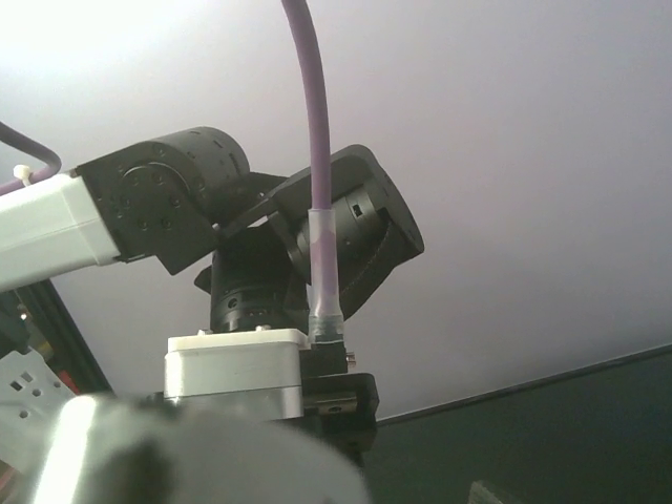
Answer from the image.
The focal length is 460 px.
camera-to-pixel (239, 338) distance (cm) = 14
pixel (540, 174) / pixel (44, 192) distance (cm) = 55
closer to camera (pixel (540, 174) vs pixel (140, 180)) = pixel (140, 180)
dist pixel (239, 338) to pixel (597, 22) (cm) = 59
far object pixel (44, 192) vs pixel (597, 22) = pixel (597, 22)
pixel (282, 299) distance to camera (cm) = 22
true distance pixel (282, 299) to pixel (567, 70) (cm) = 51
